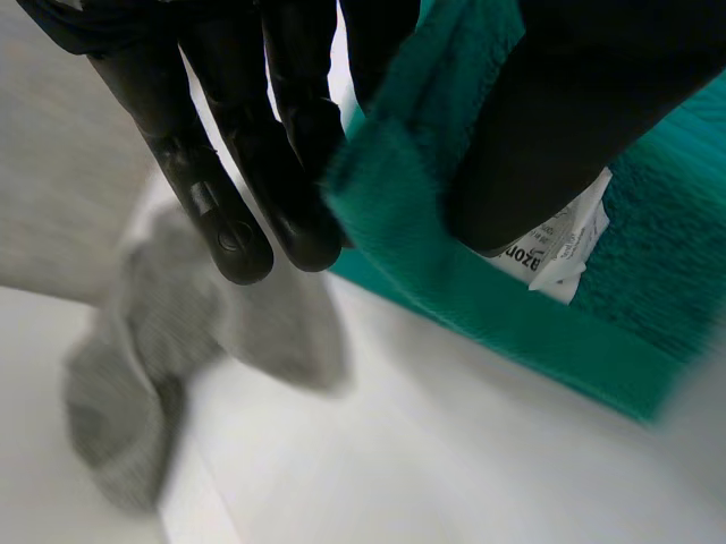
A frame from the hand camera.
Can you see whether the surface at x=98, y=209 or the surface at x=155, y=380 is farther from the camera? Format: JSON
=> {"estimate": "surface at x=98, y=209"}
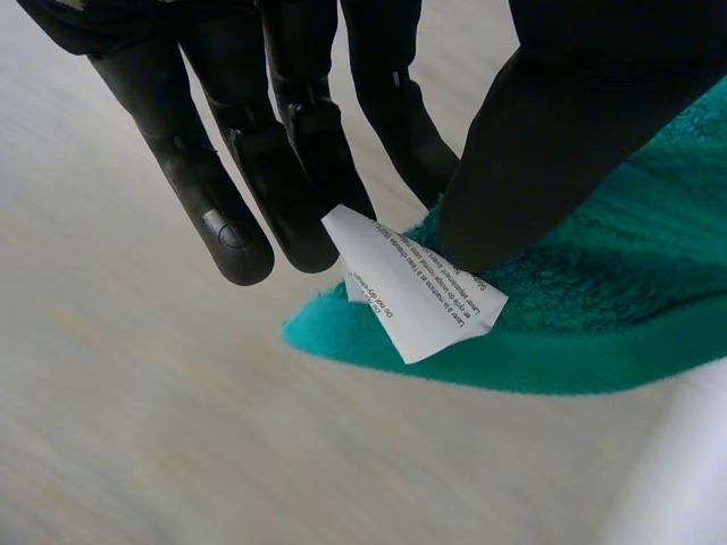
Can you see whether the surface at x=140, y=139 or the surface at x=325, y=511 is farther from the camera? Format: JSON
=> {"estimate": "surface at x=140, y=139"}
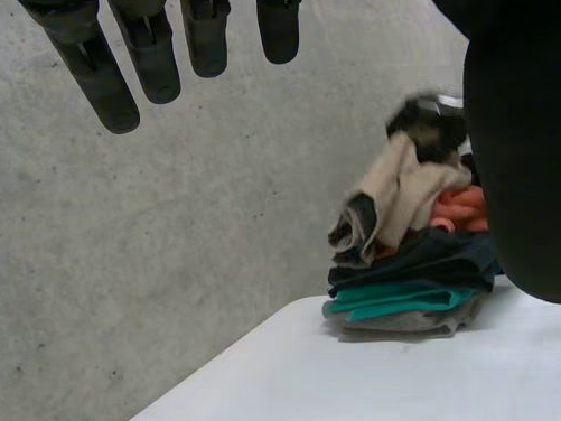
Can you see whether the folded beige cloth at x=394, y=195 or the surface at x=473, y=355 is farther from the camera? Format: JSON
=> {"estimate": "folded beige cloth at x=394, y=195"}
